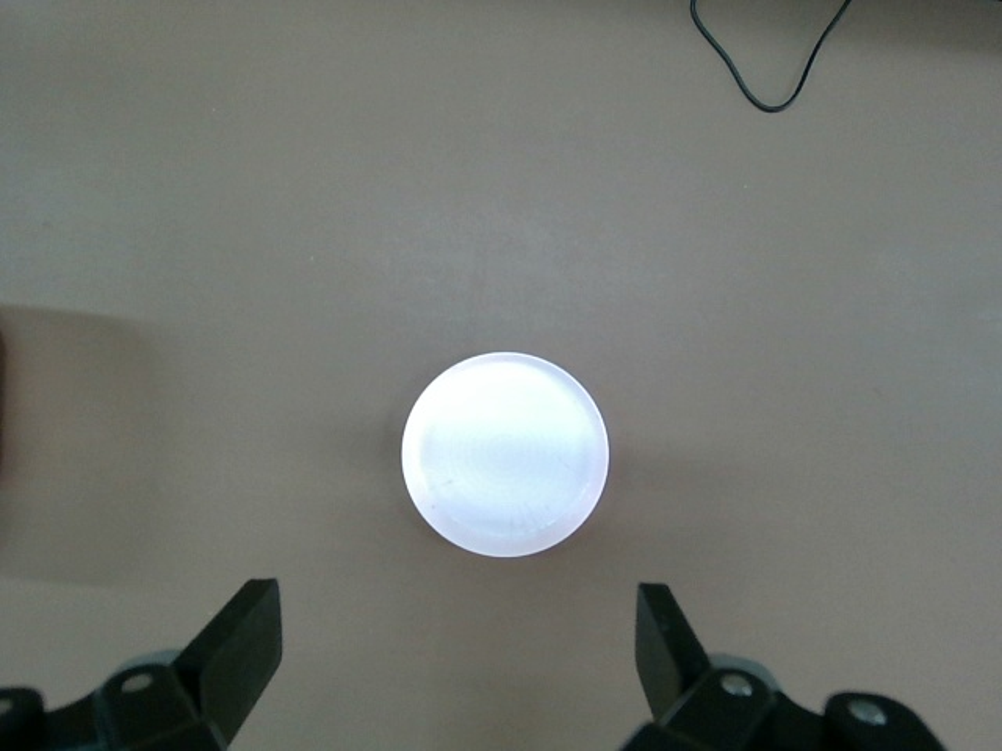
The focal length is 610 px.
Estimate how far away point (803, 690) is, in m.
0.565
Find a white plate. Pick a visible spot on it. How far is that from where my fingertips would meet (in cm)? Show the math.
Where the fingertips would meet: pixel (465, 598), depth ≈ 16.4 cm
White plate: pixel (506, 441), depth ≈ 55.0 cm
Ahead = object depth - fingertip depth = 55.0 - 16.4 = 38.6 cm
Right of the fingertips ≈ 1.2 cm
Down from the fingertips ≈ -0.2 cm
Total distance = √(ahead² + right² + down²) = √(38.6² + 1.2² + (-0.2)²) = 38.6 cm
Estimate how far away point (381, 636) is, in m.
0.572
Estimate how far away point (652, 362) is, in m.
0.550
